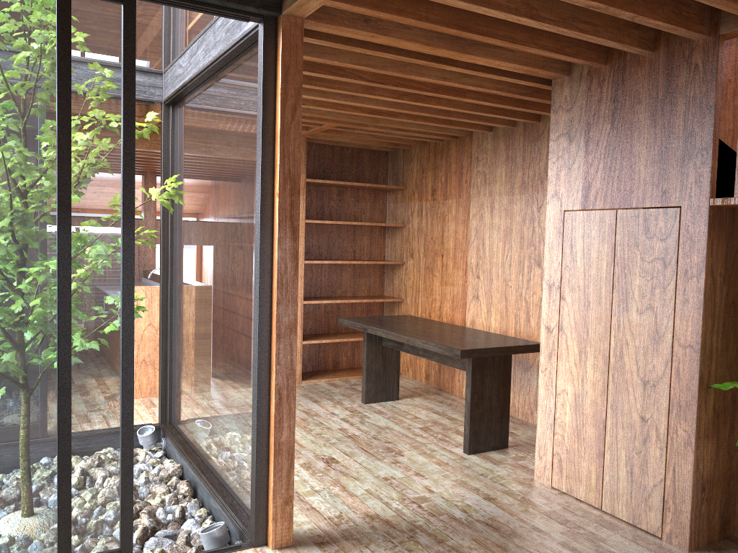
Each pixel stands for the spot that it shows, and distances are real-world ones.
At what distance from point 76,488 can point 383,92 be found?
2.88m

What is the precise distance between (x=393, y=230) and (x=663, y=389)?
13.2ft

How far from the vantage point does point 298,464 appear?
12.7 ft

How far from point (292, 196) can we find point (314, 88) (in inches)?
57.7

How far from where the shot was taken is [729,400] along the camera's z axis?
2.97 metres

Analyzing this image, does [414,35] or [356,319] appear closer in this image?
[414,35]

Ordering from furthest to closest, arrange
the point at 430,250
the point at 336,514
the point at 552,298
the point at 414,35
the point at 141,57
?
1. the point at 430,250
2. the point at 141,57
3. the point at 552,298
4. the point at 336,514
5. the point at 414,35

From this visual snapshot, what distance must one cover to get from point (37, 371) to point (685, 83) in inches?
116

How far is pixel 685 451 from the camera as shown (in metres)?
2.90

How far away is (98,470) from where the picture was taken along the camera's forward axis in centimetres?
249

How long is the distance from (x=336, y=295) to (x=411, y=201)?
1233 mm

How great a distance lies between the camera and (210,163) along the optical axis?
144 inches

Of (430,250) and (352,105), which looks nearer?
(352,105)

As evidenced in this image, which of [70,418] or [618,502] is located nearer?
[70,418]

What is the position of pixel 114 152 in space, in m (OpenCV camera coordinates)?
(-1.01, -0.49, 2.44)

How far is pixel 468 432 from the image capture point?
162 inches

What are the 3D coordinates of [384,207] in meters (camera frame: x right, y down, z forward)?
(0.05, -0.77, 6.78)

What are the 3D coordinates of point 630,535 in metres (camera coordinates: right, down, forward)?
(1.20, 1.22, 3.04)

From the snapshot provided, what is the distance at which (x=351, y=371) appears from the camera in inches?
257

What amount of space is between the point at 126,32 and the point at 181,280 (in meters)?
2.10

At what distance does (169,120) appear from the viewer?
14.6 ft

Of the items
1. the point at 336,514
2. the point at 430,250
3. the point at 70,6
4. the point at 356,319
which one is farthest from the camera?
the point at 430,250

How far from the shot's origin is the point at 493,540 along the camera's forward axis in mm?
2948
